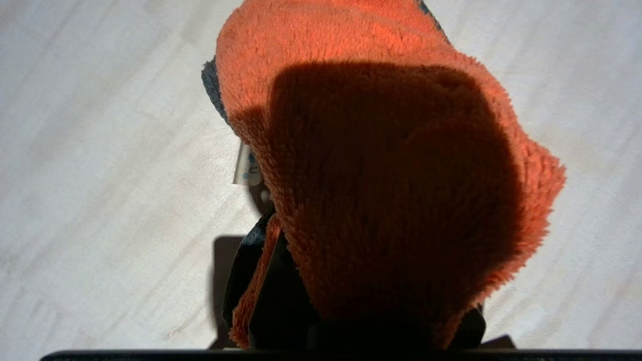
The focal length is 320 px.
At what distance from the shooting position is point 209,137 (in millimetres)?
138

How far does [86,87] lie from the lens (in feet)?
0.456

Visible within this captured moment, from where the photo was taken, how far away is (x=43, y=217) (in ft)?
0.472

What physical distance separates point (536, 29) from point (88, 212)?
205 millimetres

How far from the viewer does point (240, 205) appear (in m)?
0.139

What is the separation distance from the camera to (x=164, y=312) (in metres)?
0.144

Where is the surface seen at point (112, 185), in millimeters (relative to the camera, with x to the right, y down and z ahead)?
(-92, 2, 141)

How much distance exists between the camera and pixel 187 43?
0.445 ft

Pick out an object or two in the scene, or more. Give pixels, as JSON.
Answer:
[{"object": "cloth", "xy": [381, 165]}]

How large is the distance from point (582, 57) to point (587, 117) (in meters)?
0.024

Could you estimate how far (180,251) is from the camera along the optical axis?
0.464 feet

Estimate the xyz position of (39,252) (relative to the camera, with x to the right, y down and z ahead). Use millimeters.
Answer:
(-128, 32, 145)

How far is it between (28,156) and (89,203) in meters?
0.034

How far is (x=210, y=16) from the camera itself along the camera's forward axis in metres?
0.134

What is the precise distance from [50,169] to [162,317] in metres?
0.082
